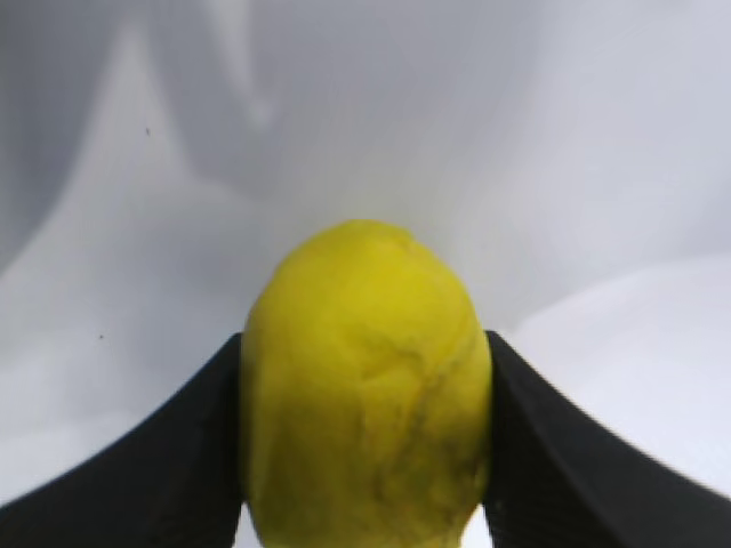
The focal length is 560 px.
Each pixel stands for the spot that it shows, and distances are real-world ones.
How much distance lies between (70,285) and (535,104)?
5.08 inches

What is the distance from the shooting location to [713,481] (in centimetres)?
15.2

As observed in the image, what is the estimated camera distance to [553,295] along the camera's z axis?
140 millimetres

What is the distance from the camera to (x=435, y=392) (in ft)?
0.293

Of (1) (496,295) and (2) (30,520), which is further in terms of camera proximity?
(1) (496,295)

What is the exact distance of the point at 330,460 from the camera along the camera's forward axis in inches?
3.45

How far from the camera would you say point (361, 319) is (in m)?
0.088

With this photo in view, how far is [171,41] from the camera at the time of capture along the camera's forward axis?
130 mm

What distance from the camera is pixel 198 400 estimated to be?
9.1cm

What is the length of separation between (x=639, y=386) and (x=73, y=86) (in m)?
0.160

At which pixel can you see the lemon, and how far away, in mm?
[367, 388], 86 mm

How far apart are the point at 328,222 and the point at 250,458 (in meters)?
0.061

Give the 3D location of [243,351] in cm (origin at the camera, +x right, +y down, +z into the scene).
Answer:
(-2.3, 1.9, 10.6)

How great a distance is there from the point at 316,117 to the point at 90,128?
0.056 meters

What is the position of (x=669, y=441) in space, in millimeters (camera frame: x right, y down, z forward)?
(81, 51, 152)

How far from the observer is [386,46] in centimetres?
12.5

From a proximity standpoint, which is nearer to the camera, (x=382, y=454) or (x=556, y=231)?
(x=382, y=454)

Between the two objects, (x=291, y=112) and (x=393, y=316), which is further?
(x=291, y=112)
